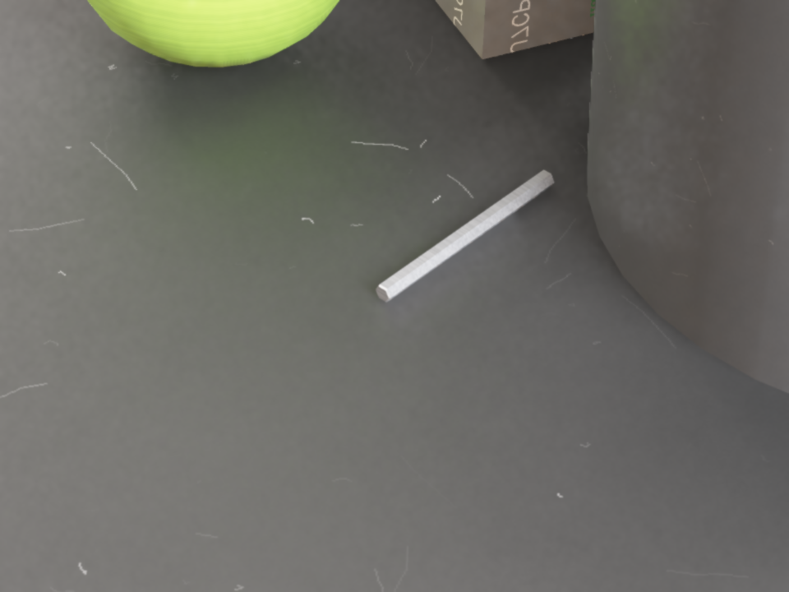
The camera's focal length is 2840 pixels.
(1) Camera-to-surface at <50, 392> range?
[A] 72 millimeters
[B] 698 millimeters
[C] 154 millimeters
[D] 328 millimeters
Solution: B
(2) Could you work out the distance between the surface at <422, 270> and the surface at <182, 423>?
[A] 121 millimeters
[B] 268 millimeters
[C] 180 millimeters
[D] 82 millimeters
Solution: D
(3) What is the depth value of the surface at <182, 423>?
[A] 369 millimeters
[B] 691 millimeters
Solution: B
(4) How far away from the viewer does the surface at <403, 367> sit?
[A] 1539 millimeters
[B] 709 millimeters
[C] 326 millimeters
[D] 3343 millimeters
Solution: B
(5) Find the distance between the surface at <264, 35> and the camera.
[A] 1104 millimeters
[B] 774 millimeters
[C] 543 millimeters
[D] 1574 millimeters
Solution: B
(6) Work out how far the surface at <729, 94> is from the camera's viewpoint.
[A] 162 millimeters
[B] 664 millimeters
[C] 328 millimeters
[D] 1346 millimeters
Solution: B
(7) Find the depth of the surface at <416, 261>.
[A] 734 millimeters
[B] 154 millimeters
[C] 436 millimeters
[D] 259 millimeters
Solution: A
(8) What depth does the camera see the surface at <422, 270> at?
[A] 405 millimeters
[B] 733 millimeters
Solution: B
